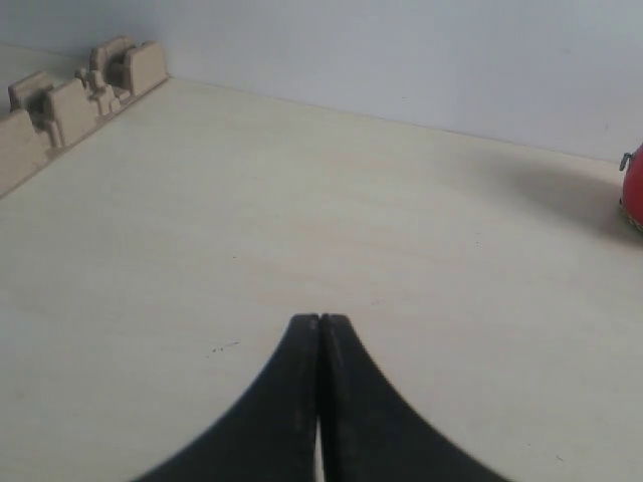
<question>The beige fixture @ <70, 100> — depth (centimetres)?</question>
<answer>49.5 centimetres</answer>
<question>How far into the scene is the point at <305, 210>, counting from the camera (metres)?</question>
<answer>0.470 metres</answer>
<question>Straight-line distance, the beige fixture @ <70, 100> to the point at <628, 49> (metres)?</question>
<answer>0.603 metres</answer>
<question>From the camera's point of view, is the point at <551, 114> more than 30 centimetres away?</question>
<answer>yes</answer>
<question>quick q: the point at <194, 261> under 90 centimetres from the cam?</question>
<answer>yes</answer>
